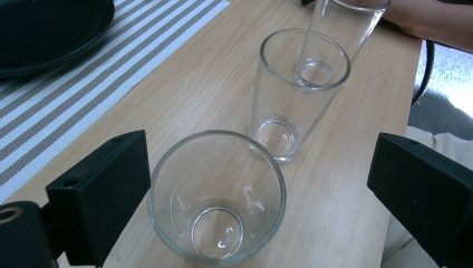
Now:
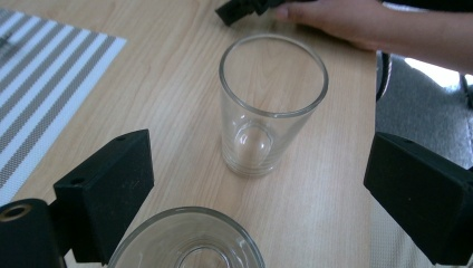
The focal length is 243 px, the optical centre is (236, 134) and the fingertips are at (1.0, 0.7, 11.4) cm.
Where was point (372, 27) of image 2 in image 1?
[420, 13]
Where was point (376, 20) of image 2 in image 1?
[425, 8]
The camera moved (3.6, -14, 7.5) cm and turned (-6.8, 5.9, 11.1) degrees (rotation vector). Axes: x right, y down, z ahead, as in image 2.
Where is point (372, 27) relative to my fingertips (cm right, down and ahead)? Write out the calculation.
Match in image 1: (420, 13)
Lens distortion: small
Corrected for the turn = (420, 13) rotated by (6.8, -5.9, -11.1) degrees = (367, -48)
Parallax in y = -48 - 27 = -75 px
Pixels from centre = -48 - 134 = -182 px
Depth = (focal length * move down - pixels from centre * move ahead) / parallax = (243 * (-14) - (-182) * 7.5) / (-75) = (-3402 - (-1365)) / (-75) = -2037 / (-75) = 27.2 cm
Right of the camera = (x - centre x) * depth / focal length = (372 - 236) * 27.2 / 243 = 15.2 cm
Down from the camera = (y - centre y) * depth / focal length = (27 - 134) * 27.2 / 243 = -12.0 cm
Offset = (right, down, depth) - fingertips = (15.2, -12.0, 27.2) - (1.0, 0.7, 11.4) = (14.2, -12.7, 15.8) cm
Would closing now pinch that exact spot? no
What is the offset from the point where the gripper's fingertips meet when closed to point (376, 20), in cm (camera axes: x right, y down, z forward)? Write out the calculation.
Match in image 1: (425, 8)
Lens distortion: small
Corrected for the turn = (425, 8) rotated by (6.8, -5.9, -11.1) degrees = (371, -54)
Parallax in y = -54 - 20 = -74 px
Pixels from centre = -54 - 134 = -188 px
Depth = (focal length * move down - pixels from centre * move ahead) / parallax = (243 * (-14) - (-188) * 7.5) / (-74) = (-3402 - (-1410)) / (-74) = -1992 / (-74) = 26.9 cm
Right of the camera ≈ 15.7 cm
Down from the camera ≈ -12.7 cm
Offset = (right, down, depth) - fingertips = (15.7, -12.7, 26.9) - (1.0, 0.7, 11.4) = (14.7, -13.4, 15.5) cm
Would closing now pinch that exact spot? no
